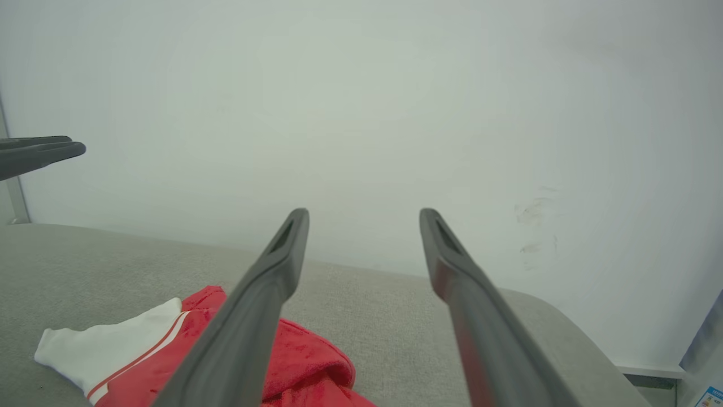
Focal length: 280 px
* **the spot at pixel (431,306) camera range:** 41 centimeters.
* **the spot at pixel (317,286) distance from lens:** 42 centimeters.
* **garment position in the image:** (169,350)
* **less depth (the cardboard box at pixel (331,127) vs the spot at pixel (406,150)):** No cardboard box in view.
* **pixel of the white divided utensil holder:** No white divided utensil holder in view.
